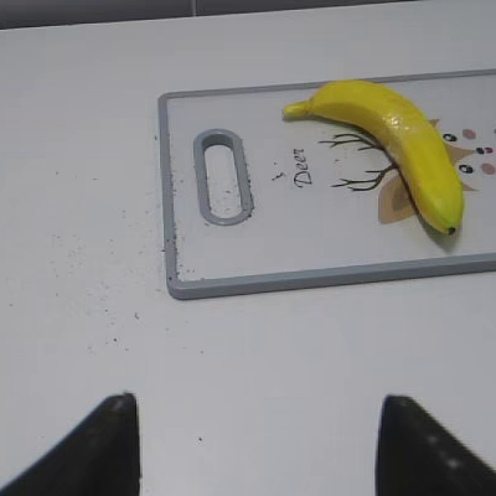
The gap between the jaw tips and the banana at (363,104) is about 16 in.
